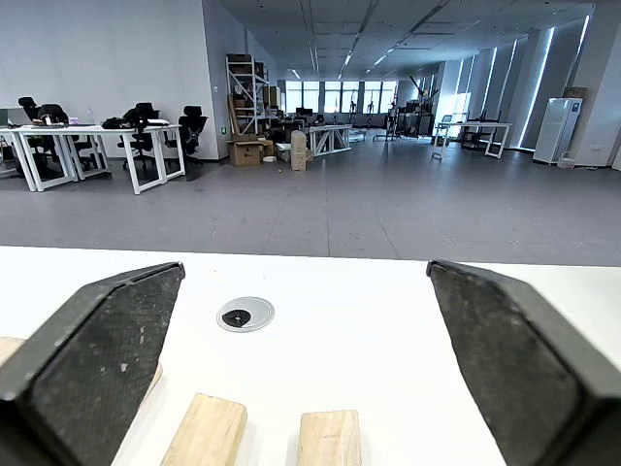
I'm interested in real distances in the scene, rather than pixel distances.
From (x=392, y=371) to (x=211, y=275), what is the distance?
24.0 cm

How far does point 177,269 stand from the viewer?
9.4 cm

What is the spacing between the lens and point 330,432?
0.568 feet

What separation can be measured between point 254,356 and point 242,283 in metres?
0.117

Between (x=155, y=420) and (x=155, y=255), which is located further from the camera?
(x=155, y=255)

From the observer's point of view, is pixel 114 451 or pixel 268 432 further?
pixel 268 432

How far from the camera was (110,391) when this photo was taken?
0.209ft

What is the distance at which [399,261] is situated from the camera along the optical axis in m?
0.405

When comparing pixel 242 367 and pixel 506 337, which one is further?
pixel 242 367

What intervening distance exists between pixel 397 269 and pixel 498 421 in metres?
0.331

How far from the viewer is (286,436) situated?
19.4cm

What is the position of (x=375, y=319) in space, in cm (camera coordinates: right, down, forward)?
(6.9, 6.8, 29.7)

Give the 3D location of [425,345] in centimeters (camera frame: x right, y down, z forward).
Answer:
(10.8, 8.4, 26.7)

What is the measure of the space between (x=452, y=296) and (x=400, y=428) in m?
0.159

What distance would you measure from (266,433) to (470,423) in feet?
0.455

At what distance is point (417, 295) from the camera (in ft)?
1.101

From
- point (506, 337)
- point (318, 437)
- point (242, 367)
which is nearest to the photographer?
point (506, 337)

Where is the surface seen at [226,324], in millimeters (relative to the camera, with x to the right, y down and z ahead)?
(-78, 71, 289)

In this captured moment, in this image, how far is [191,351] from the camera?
0.257m

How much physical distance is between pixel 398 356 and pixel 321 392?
7.7cm

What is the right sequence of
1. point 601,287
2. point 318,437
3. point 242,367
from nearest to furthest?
1. point 318,437
2. point 242,367
3. point 601,287

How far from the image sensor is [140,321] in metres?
0.075

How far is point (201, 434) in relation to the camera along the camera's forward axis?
0.562 feet
